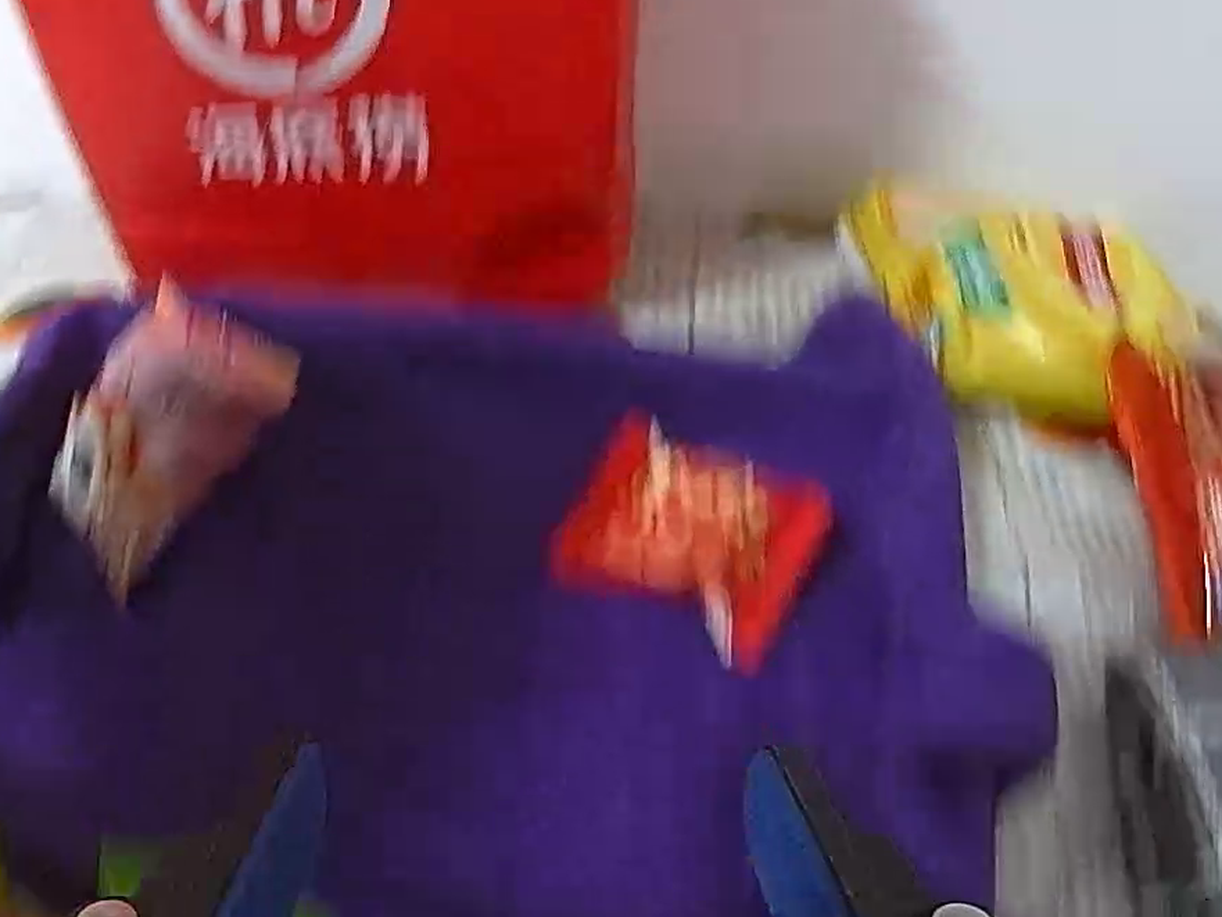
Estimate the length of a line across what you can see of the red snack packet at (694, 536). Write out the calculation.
True size ≈ 7.2 cm
Endpoints: (589, 483), (799, 589)
Apparent size = √((799 - 589)² + (589 - 483)²) = 235 px
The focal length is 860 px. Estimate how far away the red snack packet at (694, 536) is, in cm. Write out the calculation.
Depth = focal length × true size / apparent size = 860 × 7.2 / 235 = 26.3 cm
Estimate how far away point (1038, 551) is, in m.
0.266
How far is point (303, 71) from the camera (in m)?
0.252
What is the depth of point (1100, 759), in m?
0.215
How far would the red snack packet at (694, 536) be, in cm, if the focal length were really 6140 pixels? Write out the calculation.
Depth = focal length × true size / apparent size = 6140 × 7.2 / 235 = 188.1 cm
